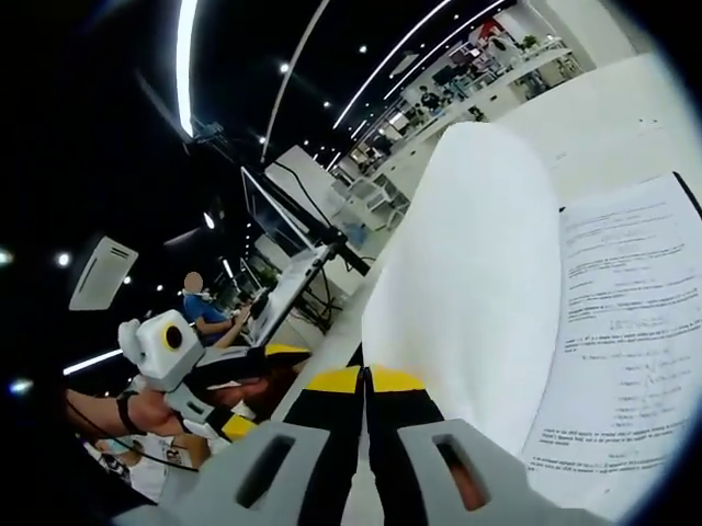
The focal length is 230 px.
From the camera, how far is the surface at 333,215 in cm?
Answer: Roughly 429.4 cm from the viewpoint.
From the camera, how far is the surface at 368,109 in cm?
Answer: Roughly 464.6 cm from the viewpoint.
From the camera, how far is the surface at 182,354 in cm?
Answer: Roughly 16.9 cm from the viewpoint.
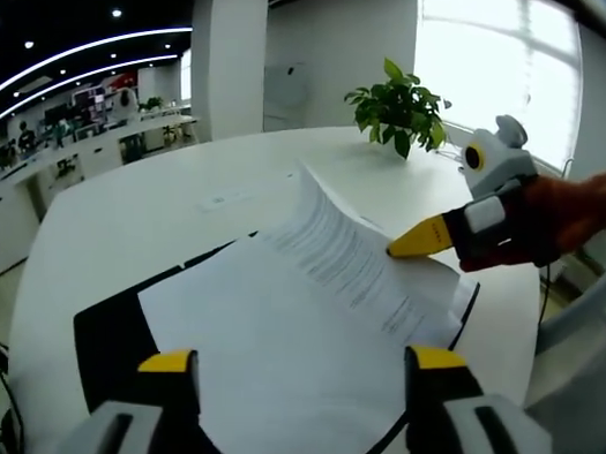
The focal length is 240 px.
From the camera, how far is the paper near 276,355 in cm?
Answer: Roughly 20.3 cm from the viewpoint.
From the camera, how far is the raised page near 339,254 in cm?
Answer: Roughly 32.4 cm from the viewpoint.
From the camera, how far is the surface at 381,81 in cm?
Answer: Roughly 218.3 cm from the viewpoint.
